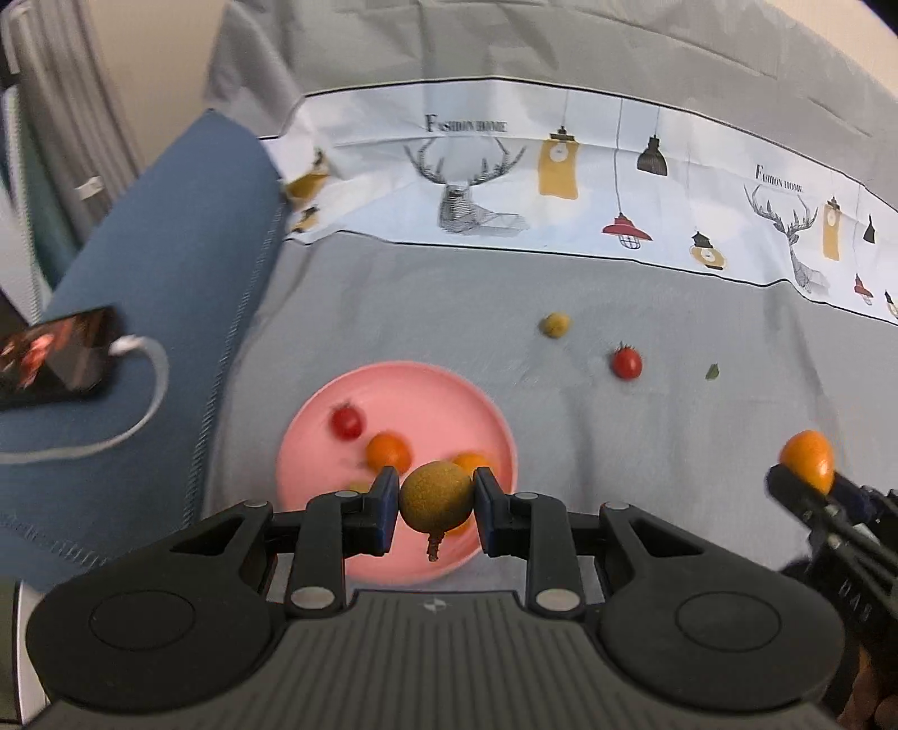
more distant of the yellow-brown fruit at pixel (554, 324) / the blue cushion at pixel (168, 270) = yellow-brown fruit
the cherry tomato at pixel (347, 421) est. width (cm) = 3.4
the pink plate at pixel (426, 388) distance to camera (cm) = 39.0
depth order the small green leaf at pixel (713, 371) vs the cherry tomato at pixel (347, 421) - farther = small green leaf
